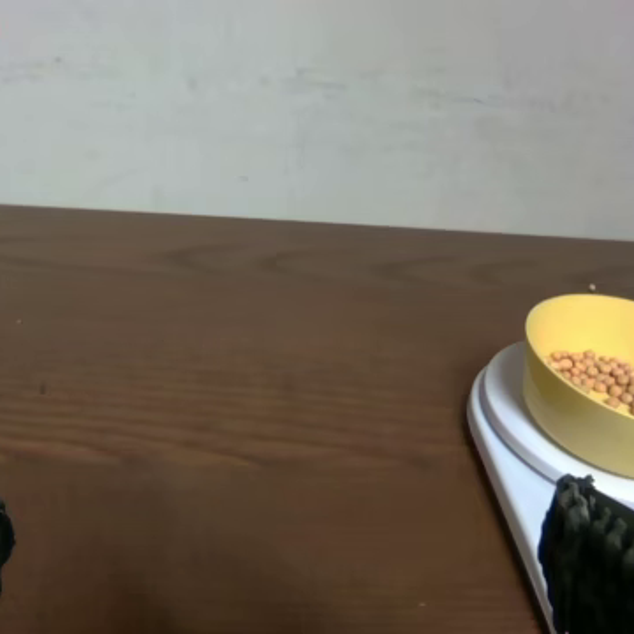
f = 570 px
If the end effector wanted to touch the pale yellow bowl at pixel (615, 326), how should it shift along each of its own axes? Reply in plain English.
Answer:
In the end effector's own frame, reaching the pale yellow bowl at pixel (615, 326) takes a move of 204 millimetres right, 86 millimetres down and 239 millimetres forward.
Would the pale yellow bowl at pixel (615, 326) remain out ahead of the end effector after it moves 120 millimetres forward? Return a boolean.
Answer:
True
